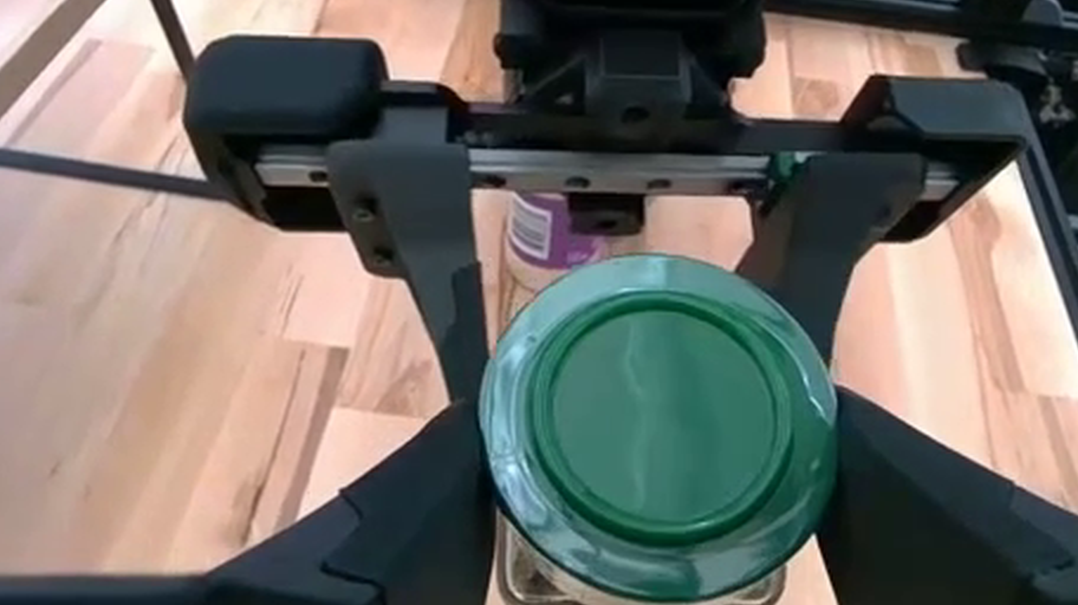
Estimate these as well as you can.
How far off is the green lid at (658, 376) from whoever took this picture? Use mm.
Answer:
About 93 millimetres from the camera.
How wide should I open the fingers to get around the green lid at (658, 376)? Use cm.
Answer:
Approximately 3.0 centimetres.
